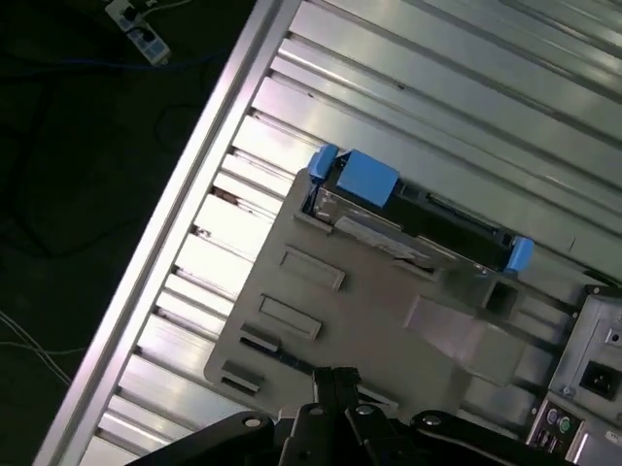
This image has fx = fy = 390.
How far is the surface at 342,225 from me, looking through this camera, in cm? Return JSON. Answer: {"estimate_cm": 28.3}
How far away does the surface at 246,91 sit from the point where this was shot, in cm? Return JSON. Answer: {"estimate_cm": 35.4}
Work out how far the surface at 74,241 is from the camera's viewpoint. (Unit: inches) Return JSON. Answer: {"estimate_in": 45.8}
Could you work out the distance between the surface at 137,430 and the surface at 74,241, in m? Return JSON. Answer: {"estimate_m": 1.007}
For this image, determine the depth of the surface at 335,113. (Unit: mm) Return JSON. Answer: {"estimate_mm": 355}
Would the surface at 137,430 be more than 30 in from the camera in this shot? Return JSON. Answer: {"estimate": false}
